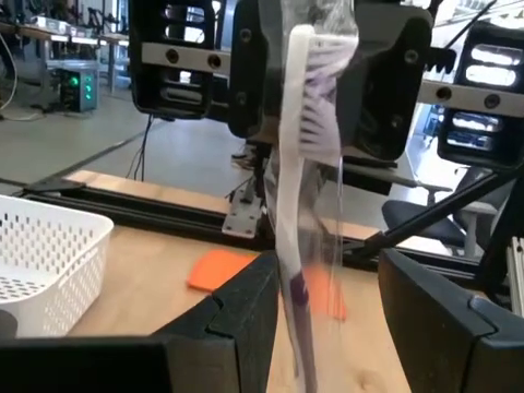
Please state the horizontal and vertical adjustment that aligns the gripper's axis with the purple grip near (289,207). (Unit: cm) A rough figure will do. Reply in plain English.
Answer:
Correction is 1 cm to the left and 2 cm up.
